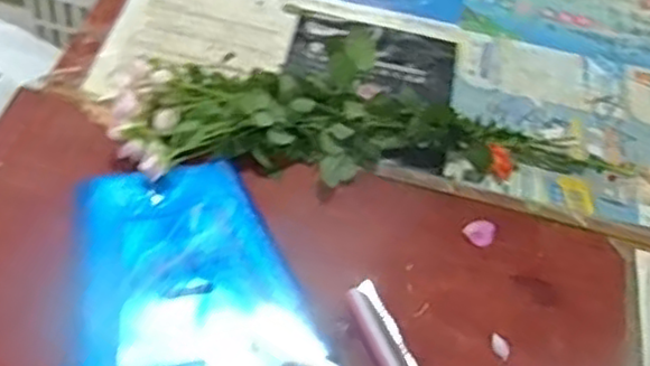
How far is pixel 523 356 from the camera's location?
73.3 cm

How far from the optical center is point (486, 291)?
77.6 centimetres

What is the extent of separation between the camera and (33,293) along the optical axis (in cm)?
67.8

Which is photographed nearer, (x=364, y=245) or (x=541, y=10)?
(x=364, y=245)

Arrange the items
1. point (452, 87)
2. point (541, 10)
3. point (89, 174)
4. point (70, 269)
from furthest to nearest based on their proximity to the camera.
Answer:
1. point (541, 10)
2. point (452, 87)
3. point (89, 174)
4. point (70, 269)

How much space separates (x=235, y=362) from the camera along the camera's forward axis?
0.67m

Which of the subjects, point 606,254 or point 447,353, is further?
point 606,254

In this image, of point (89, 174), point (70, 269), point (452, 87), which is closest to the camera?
point (70, 269)

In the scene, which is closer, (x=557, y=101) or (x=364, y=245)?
(x=364, y=245)

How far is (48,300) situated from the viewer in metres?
0.68

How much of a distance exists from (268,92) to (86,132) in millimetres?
207

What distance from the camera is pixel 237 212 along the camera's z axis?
760 millimetres

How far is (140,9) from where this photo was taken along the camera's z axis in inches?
37.93

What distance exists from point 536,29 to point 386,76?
0.24m

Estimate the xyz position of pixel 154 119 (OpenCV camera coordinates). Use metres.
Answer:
(-0.185, -0.069, 0.796)

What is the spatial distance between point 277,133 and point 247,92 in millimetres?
59

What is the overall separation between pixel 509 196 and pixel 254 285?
31.7 cm

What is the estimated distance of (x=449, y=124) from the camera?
0.86 metres

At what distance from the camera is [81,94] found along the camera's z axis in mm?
852

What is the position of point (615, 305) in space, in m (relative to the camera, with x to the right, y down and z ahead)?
(0.284, 0.122, 0.784)

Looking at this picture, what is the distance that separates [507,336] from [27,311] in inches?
17.99

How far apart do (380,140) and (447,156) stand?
8.0 cm

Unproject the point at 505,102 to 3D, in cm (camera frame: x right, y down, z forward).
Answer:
(21.6, -9.7, 95.9)
